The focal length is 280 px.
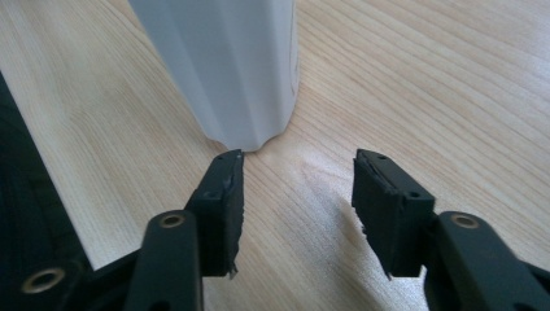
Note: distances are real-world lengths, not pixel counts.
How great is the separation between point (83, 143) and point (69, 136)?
0.038 ft

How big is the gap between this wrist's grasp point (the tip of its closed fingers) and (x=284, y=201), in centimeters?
2.1

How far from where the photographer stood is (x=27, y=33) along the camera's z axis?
20.8 centimetres

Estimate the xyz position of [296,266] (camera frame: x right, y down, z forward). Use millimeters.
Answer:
(9, 46, 116)

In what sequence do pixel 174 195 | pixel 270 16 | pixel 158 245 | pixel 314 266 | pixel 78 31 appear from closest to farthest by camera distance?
pixel 158 245
pixel 270 16
pixel 314 266
pixel 174 195
pixel 78 31

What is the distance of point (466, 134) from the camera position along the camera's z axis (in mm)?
133

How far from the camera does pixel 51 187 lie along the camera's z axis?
15.3 cm

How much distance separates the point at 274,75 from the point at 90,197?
0.112m

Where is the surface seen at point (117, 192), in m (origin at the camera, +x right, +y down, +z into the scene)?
(-0.079, 0.018, 0.141)

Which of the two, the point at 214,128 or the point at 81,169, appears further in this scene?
the point at 81,169

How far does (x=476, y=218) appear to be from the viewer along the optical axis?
0.220 ft

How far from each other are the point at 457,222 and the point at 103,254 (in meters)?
0.139

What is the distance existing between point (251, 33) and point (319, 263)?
0.299ft

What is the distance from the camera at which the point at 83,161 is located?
0.151 meters

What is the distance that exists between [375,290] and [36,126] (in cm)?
20.2

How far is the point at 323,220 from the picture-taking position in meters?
0.123

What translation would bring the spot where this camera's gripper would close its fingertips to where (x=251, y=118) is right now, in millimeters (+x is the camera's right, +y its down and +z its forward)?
(-19, -24, 7)

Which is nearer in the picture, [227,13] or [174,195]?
[227,13]

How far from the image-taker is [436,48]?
6.25 inches

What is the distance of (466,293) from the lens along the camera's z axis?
0.171 ft

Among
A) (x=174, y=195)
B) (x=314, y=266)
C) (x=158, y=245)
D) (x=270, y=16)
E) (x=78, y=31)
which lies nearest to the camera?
(x=158, y=245)

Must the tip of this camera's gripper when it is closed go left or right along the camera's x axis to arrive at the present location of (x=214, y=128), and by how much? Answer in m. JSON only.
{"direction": "left", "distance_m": 0.036}

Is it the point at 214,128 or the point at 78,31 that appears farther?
the point at 78,31

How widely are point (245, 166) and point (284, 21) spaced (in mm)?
69

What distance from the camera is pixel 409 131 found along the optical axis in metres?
0.137

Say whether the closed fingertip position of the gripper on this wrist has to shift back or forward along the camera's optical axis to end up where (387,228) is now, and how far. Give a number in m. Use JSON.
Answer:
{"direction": "back", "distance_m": 0.036}

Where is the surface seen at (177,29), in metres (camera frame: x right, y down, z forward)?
(-0.028, -0.037, 0.082)
